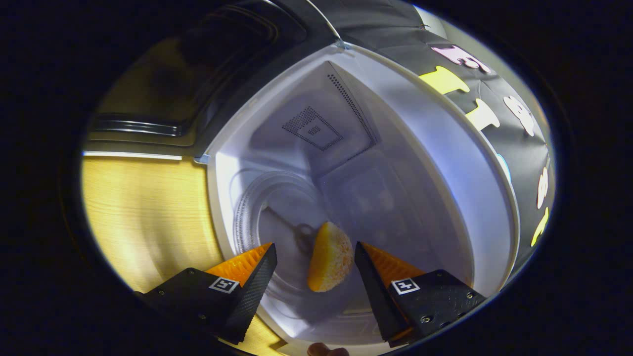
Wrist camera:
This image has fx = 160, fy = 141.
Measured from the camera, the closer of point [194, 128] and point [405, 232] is point [194, 128].
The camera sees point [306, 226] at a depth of 22.5 centimeters.
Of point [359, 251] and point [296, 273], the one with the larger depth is point [296, 273].
